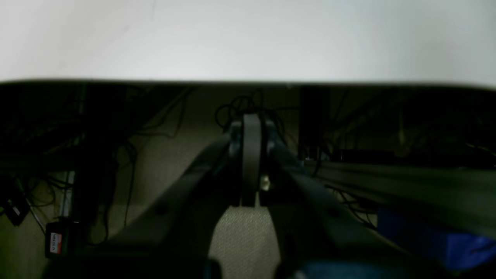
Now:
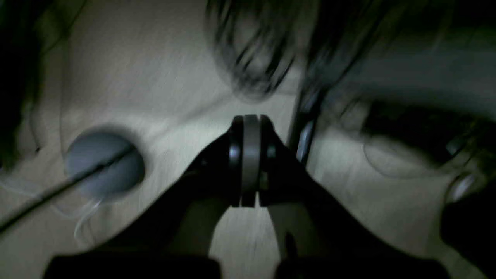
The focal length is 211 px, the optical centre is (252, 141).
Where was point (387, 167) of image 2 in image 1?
hidden
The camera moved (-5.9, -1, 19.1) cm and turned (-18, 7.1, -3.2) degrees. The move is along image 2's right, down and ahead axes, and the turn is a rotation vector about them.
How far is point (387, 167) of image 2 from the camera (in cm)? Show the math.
Same point in image 1: hidden, so can't triangulate
Estimated depth ≈ 24.7 cm
